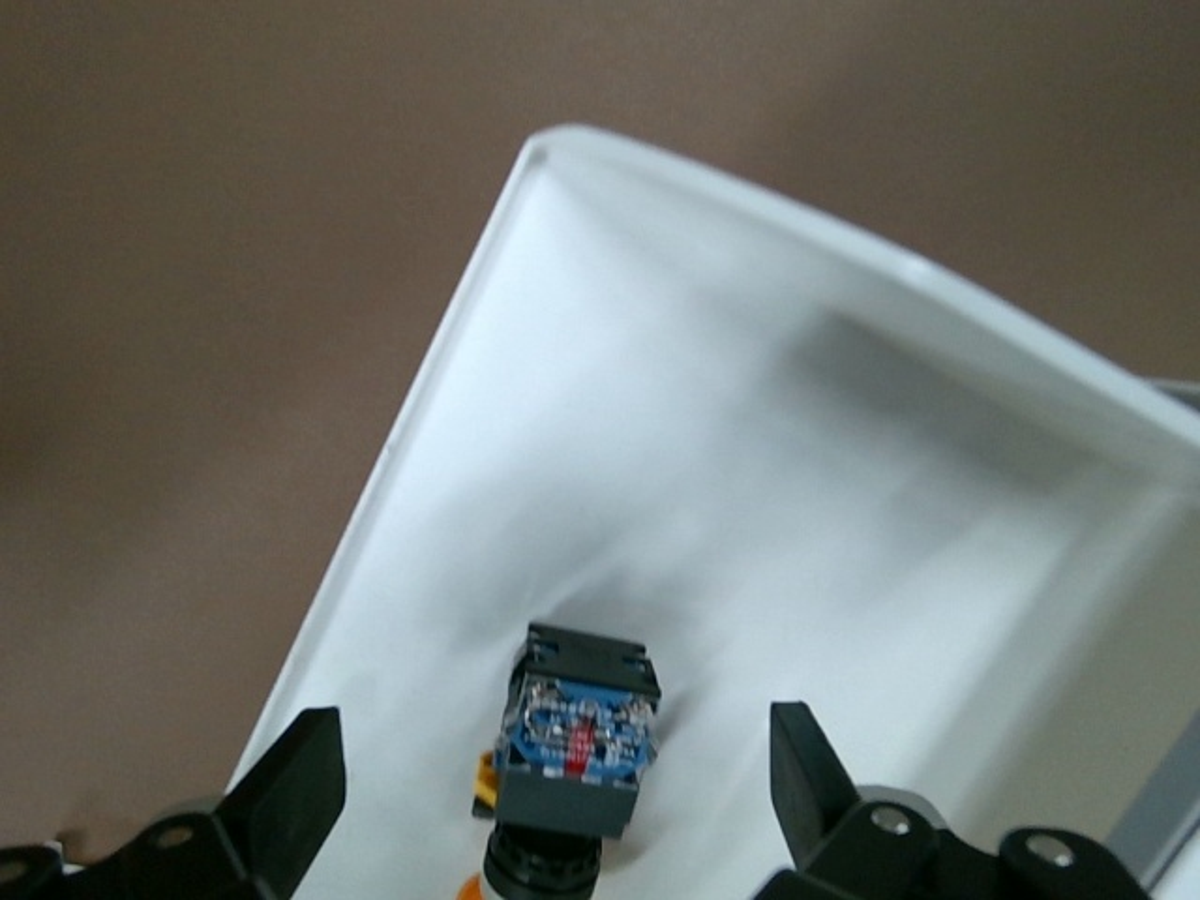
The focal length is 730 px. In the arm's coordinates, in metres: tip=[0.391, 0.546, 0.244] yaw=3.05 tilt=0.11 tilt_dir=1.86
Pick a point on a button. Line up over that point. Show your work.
Button: at (580, 734)
Going straight down, the gripper lands at: (557, 701)
Offset right in the image ≈ 0.006 m
Offset up in the image ≈ -0.008 m
Image right, in the arm's axes = (cos(yaw), sin(yaw)) = (cos(3.05), sin(3.05)) = (-0.996, 0.091)
Image up, in the arm's axes = (-sin(yaw), cos(yaw)) = (-0.091, -0.996)
Move = offset right * image right + offset up * image up = 0.006 * (-0.996, 0.091) + (-0.008) * (-0.091, -0.996) = (-0.005, 0.009) m
Goal = tip + move = (0.391, 0.546) + (-0.005, 0.009) = (0.386, 0.555) m
Length of the move = sqrt((-0.005)^2 + 0.009^2) = 0.010 m
Lined up before moving (within 0.02 m)? 0.010 < 0.02, so yes
